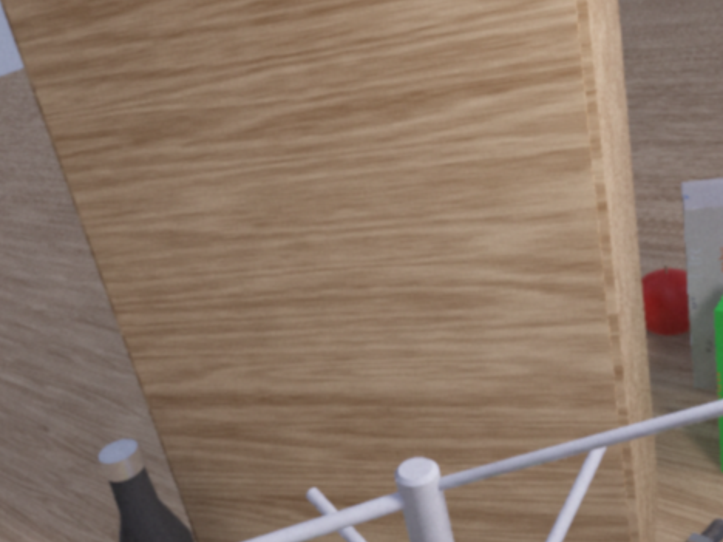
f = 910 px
Operator: Can you tell how far pixel (278, 301) is from the camera?
Robot: Looks like 24.6 inches.
Operator: Which one is less deep in the scene, pixel (644, 291) or pixel (337, 501)?
Robot: The nearer one is pixel (337, 501).
Operator: How long would a straight line from pixel (238, 437) to pixel (644, 291) be?
Robot: Estimated: 22.8 inches.
